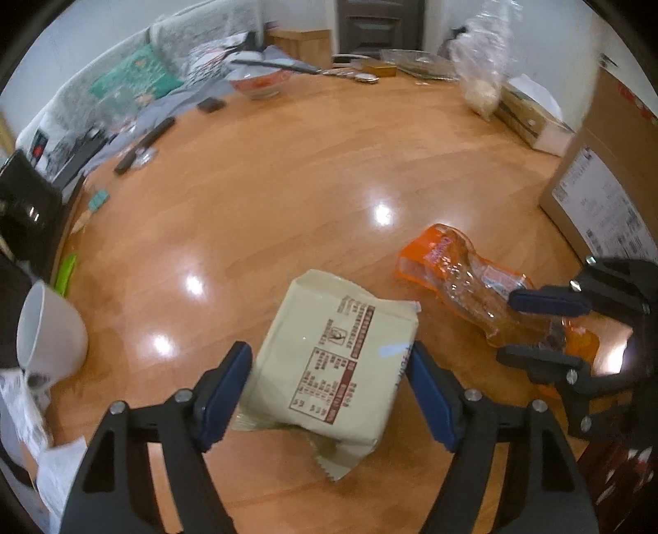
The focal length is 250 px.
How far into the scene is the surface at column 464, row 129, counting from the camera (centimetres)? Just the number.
27

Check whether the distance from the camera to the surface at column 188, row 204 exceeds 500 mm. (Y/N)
N

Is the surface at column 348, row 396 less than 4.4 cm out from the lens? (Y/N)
N

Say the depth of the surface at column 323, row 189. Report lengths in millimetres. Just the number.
211

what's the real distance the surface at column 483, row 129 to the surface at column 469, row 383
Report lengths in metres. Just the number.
0.36

